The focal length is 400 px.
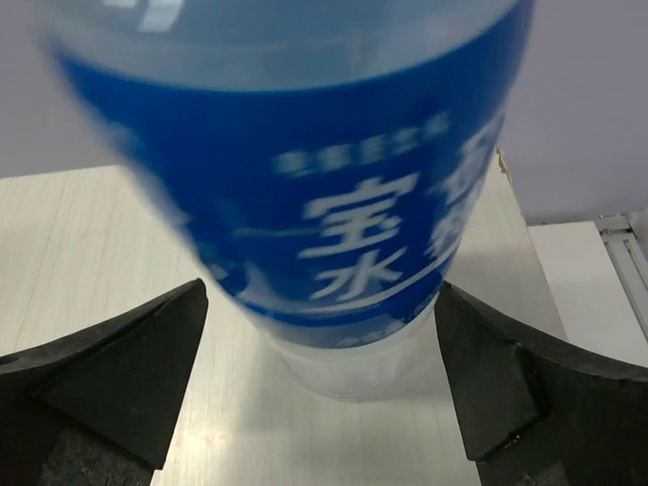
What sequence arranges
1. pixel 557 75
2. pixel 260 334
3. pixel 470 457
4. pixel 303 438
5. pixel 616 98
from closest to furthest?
pixel 470 457 → pixel 303 438 → pixel 260 334 → pixel 557 75 → pixel 616 98

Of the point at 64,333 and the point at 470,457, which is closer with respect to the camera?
the point at 470,457

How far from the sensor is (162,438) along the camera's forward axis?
0.113 meters

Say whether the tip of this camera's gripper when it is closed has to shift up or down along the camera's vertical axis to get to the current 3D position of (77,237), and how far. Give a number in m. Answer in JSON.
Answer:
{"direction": "up", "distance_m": 0.020}

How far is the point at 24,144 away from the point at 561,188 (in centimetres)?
63.5

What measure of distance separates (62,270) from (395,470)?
194mm

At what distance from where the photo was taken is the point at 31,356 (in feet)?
0.258

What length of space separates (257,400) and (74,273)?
0.123 metres

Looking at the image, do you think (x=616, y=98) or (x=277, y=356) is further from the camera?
(x=616, y=98)

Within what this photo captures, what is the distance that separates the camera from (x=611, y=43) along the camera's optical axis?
34.0cm

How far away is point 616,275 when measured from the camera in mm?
544

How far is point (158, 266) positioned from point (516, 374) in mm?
181

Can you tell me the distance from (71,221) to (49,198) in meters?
0.026

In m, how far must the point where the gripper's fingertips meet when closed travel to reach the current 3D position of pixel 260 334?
0.053

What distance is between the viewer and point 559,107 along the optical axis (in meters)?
0.401

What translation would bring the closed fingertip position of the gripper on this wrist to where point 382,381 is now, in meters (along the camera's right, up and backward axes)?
(0.027, -0.042, -0.023)

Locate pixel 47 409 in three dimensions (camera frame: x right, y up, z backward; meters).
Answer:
(-0.050, -0.029, -0.069)

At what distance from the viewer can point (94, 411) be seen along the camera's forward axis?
0.268ft

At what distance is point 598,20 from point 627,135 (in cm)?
17.8

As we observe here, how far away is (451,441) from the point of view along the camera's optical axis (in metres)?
0.160

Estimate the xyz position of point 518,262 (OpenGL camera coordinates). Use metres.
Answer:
(0.090, -0.011, -0.192)

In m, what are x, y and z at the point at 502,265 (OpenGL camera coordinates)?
(0.082, -0.012, -0.192)

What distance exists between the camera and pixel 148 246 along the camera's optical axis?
0.702 feet

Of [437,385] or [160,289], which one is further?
[160,289]

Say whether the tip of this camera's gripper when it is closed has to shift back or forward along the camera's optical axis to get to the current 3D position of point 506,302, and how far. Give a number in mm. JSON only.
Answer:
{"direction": "forward", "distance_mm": 34}

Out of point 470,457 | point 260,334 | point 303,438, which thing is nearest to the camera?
point 470,457

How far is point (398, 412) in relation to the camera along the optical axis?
0.166 metres
